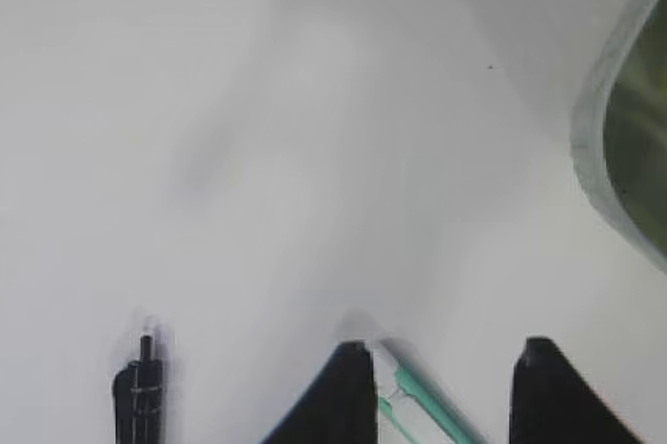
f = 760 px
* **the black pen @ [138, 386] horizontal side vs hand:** left
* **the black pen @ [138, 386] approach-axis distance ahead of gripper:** 11cm
